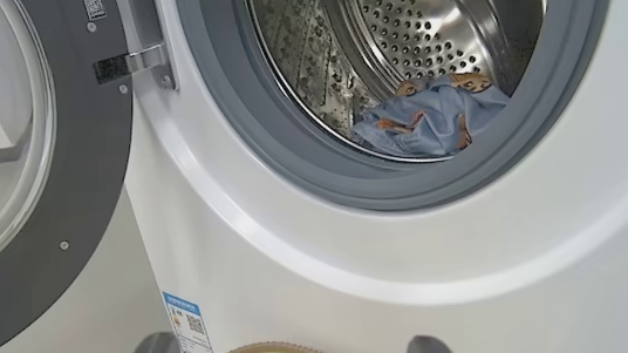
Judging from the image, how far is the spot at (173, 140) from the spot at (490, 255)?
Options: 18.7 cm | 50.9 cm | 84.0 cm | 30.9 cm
30.9 cm

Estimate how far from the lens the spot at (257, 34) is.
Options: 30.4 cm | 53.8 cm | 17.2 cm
53.8 cm

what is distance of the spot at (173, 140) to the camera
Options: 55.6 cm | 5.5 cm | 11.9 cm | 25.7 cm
55.6 cm

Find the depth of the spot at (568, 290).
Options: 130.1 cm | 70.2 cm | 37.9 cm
37.9 cm

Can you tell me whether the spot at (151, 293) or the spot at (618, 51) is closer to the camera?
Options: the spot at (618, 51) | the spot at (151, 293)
the spot at (618, 51)

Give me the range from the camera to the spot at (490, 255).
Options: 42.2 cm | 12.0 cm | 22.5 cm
42.2 cm

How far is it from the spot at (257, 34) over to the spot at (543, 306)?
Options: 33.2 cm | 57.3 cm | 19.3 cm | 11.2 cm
33.2 cm

